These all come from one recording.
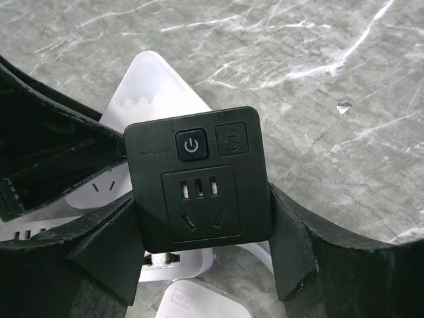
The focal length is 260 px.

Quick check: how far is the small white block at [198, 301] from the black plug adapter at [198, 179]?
10.7cm
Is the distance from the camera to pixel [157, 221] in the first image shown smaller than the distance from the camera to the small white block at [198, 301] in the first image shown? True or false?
True
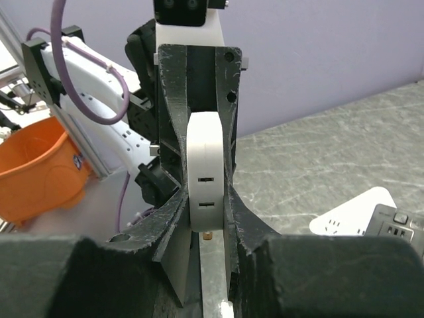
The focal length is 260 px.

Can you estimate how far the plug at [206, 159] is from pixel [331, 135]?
60.6cm
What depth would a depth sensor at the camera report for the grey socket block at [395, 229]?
30.6cm
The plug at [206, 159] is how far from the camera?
11.7cm
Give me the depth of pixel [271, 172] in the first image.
21.0cm
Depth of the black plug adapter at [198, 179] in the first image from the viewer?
11.4cm
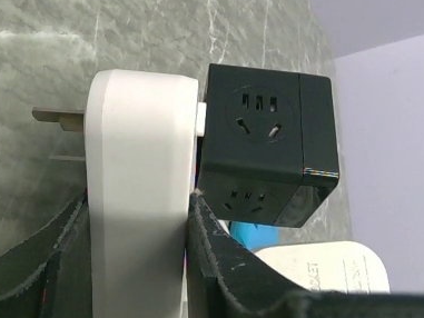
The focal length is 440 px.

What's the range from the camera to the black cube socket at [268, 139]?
19.1cm
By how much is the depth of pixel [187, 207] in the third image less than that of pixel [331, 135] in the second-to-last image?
51.5cm
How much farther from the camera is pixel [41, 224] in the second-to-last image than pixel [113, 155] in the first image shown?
52.7cm
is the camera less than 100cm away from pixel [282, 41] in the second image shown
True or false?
True
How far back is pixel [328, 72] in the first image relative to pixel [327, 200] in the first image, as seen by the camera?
3.2cm
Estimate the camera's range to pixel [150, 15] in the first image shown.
28.2cm
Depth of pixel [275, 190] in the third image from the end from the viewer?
13.0cm
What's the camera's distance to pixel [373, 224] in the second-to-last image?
31.9cm
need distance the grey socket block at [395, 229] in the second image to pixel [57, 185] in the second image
72.9cm
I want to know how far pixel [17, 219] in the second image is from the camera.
69.4cm
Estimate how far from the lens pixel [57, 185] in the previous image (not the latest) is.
67.6cm
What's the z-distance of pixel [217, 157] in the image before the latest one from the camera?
11.7cm
